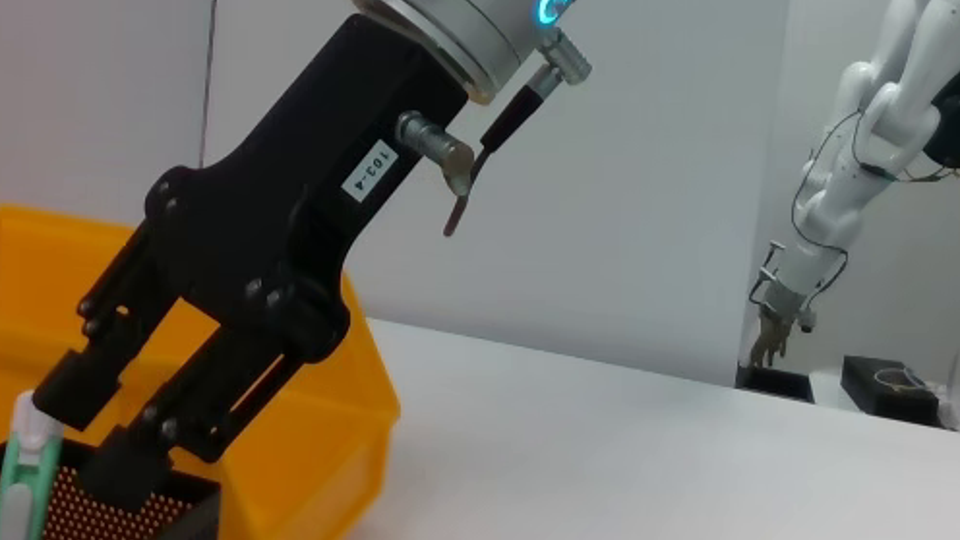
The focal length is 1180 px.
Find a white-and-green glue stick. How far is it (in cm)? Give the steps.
Location: (26, 479)
Edge pixels: (0, 471), (53, 482)
Apparent size = √((53 − 0)² + (482 − 471)²) = 54 px
True size ≈ 1.6 cm
Depth = focal length × true size / apparent size = 1180 × 1.6 / 54 = 35.0 cm
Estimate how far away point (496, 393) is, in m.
0.722
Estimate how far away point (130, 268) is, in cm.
36.8
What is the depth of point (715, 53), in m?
0.780
